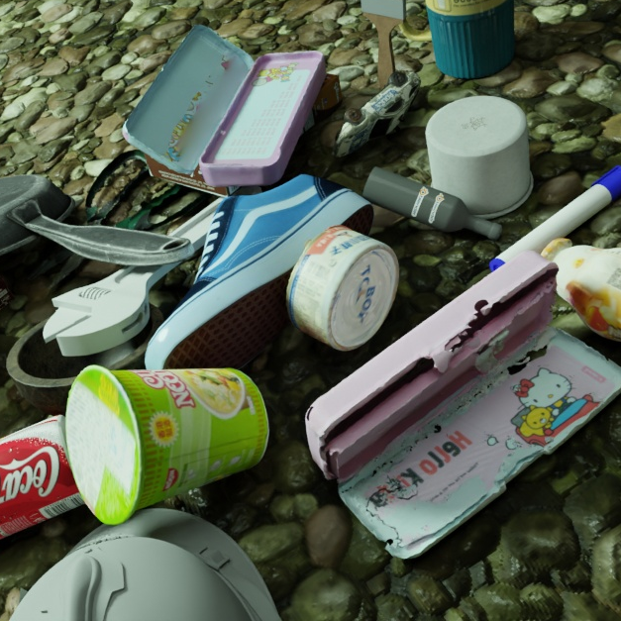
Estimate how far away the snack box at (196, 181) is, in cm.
89.3
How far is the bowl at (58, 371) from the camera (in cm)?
69.2
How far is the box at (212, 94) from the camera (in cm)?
84.4
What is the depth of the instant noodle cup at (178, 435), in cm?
59.3
